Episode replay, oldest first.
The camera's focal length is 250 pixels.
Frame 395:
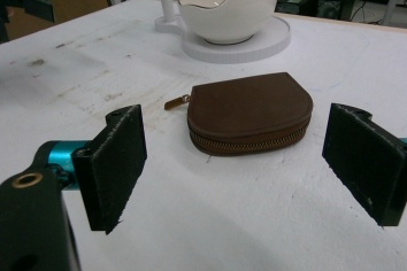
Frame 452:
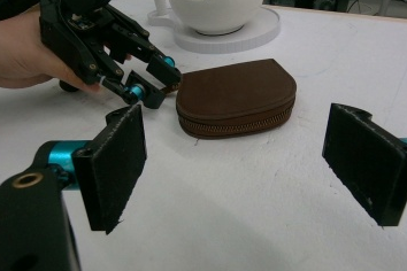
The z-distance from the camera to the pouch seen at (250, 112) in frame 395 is 20.6 cm.
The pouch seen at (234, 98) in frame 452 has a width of 10.2 cm.
